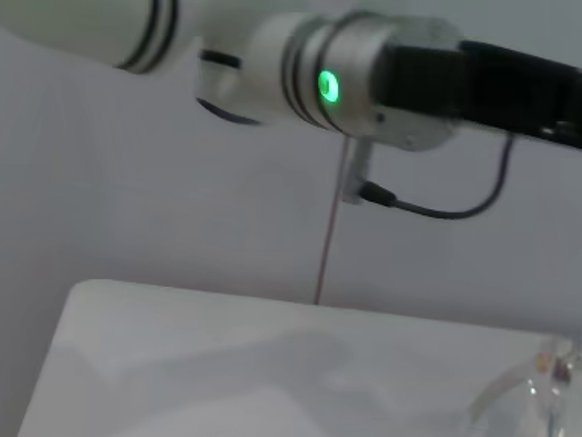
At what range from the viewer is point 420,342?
0.78 meters

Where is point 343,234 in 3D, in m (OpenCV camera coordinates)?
(0.046, 0.014, 0.812)

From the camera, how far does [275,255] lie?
81.7 centimetres

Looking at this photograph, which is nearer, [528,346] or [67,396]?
[67,396]

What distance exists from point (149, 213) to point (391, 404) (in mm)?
270

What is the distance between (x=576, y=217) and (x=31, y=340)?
0.50 m

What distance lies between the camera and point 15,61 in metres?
0.74

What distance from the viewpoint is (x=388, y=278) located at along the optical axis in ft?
2.73

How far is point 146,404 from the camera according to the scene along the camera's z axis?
630 millimetres

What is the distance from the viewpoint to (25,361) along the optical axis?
85.1 centimetres

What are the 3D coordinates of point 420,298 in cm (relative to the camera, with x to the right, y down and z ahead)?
(11.8, 7.3, 83.9)

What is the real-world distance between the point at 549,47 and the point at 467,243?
179mm

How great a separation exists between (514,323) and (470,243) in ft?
0.31

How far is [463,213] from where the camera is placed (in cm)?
80.8

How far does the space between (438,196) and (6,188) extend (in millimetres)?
372

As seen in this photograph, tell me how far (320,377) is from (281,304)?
0.11 metres

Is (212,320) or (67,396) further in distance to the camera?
(212,320)

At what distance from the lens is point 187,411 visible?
63.1cm

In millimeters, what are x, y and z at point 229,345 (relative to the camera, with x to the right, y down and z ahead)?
(-49, 100, 721)

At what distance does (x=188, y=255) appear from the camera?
2.672ft

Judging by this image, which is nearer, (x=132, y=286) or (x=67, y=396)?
(x=67, y=396)
